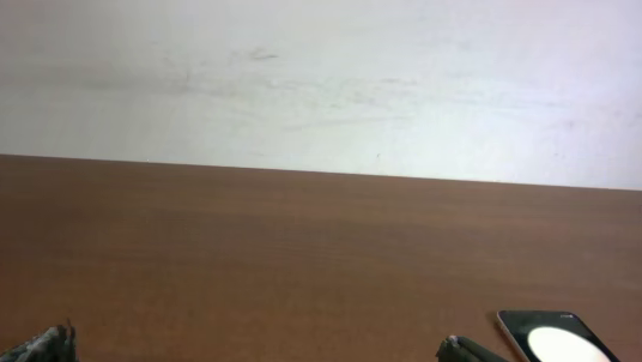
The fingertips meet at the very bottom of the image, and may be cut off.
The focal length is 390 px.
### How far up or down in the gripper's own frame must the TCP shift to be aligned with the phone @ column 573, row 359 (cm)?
16.1 centimeters down

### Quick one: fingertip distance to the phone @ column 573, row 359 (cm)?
32.9 centimeters

